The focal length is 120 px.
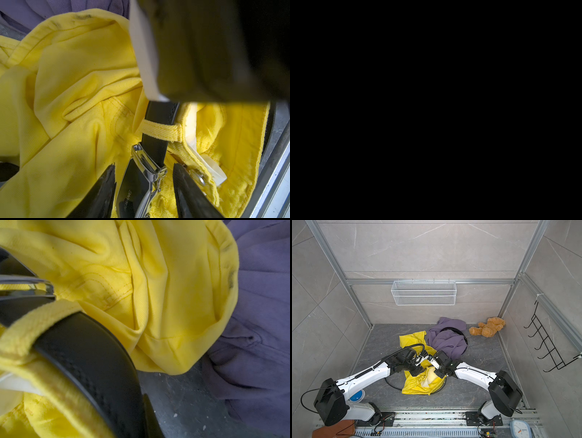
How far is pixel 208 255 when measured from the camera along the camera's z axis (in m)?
0.146

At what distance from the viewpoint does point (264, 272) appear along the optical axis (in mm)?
126

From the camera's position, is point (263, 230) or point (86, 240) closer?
point (86, 240)

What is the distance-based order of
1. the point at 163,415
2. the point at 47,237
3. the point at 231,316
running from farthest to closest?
1. the point at 163,415
2. the point at 231,316
3. the point at 47,237

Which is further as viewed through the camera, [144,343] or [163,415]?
[163,415]

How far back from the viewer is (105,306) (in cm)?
12.4

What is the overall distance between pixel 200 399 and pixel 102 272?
0.208m

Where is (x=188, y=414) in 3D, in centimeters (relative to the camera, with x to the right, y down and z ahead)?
(6.2, 11.5, 18.1)

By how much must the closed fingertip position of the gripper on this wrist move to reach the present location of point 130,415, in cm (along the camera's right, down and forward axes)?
(-0.2, -1.3, -3.9)

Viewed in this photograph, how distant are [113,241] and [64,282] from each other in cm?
6.4

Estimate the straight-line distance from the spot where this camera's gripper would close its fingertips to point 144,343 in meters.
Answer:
0.055

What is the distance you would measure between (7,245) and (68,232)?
5.4 cm

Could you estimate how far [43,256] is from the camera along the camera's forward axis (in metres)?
0.113

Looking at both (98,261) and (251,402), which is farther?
(251,402)

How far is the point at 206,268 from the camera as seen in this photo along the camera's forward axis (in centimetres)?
14.0

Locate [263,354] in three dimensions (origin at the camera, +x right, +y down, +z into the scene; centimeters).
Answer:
(11.7, 2.4, 12.8)

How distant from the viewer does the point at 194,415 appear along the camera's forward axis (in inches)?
7.20

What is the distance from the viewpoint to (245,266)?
13.7cm

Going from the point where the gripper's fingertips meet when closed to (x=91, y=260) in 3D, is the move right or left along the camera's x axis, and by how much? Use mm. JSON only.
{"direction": "left", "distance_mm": 49}

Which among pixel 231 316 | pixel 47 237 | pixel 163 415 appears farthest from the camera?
pixel 163 415

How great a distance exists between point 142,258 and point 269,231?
0.503ft

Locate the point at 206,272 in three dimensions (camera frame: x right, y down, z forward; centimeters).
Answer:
(6.7, -5.9, 14.0)

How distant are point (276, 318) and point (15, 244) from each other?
0.250 m

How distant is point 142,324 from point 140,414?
73mm

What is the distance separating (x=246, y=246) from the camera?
0.152m

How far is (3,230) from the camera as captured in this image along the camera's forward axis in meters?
0.103

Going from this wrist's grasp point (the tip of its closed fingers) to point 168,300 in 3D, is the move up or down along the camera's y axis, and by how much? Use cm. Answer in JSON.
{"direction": "up", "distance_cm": 7.9}
